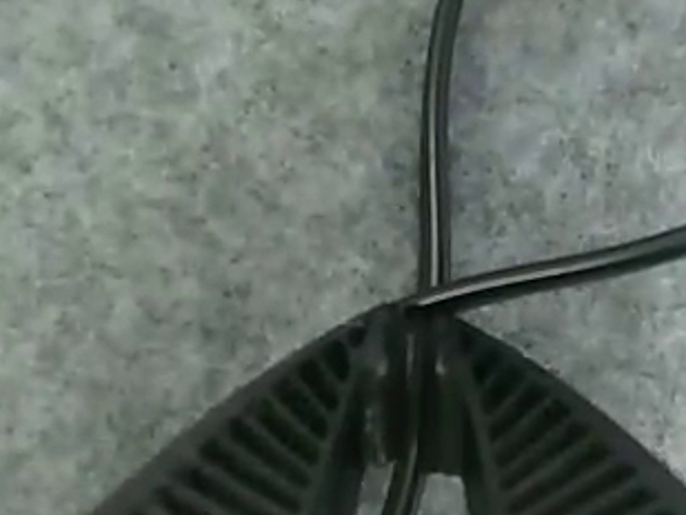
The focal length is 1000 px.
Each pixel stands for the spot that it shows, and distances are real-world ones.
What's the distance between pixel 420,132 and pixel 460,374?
About 3.7 centimeters
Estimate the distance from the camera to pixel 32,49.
About 13.6 centimeters
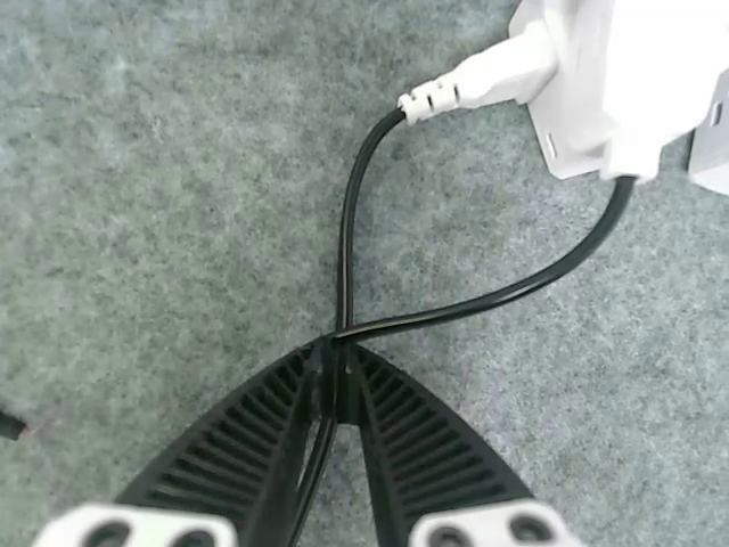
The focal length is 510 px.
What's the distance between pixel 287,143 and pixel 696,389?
About 14.0 centimeters
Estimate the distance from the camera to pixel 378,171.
About 14.2 centimeters
